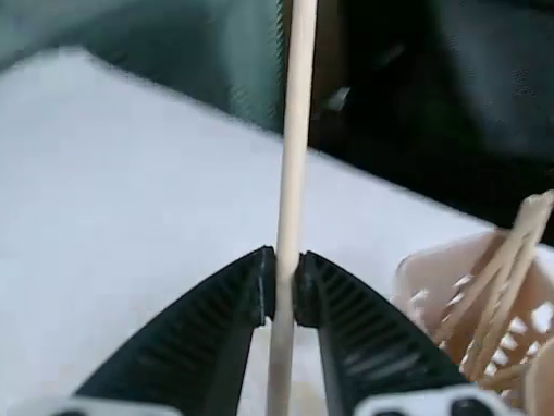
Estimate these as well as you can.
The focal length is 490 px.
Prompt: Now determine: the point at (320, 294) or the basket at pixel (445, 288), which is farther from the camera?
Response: the basket at pixel (445, 288)

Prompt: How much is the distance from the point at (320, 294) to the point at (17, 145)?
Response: about 53.8cm

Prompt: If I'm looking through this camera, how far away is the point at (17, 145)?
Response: about 55.9cm

